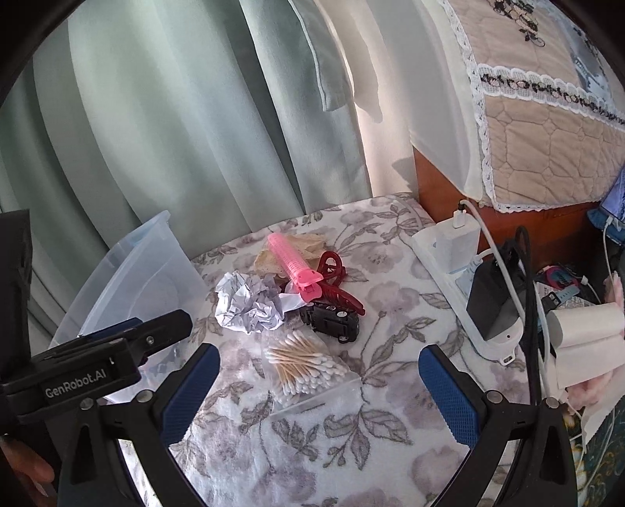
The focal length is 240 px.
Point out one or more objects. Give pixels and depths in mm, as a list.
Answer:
- cotton swabs (305, 367): 214 mm

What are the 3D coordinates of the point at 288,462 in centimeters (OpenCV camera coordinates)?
(-2.6, 17.1, 16.8)

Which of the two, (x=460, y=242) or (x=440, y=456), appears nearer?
(x=440, y=456)

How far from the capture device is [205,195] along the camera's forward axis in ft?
1.32

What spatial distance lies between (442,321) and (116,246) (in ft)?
1.83

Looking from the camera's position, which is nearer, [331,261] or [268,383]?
[268,383]

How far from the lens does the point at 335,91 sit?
256mm

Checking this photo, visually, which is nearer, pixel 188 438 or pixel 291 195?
pixel 188 438

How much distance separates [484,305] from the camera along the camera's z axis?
15.2 cm

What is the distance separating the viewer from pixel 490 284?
138mm

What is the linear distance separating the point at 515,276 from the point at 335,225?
0.32 meters

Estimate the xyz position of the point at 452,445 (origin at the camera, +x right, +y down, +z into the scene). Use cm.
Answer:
(11.0, 13.9, 13.5)

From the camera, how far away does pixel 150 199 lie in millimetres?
377

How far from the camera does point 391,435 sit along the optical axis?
16.2 centimetres

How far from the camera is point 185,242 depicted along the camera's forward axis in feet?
1.50

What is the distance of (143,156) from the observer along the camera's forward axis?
1.003 ft

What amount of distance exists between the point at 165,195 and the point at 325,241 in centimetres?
31.7

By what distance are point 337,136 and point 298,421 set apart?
402 millimetres
